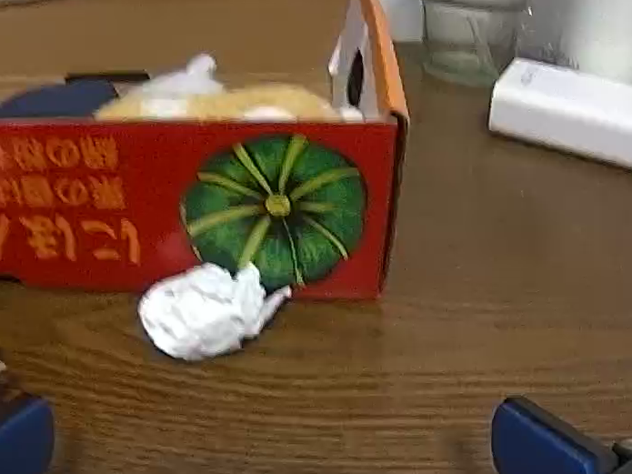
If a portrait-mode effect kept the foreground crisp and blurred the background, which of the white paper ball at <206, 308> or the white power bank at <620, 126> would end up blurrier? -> the white power bank
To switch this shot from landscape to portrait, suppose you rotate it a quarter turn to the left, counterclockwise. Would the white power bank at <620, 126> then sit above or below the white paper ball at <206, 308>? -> above
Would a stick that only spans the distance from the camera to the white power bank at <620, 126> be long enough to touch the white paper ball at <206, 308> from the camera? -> yes
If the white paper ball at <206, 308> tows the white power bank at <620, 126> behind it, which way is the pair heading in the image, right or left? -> left
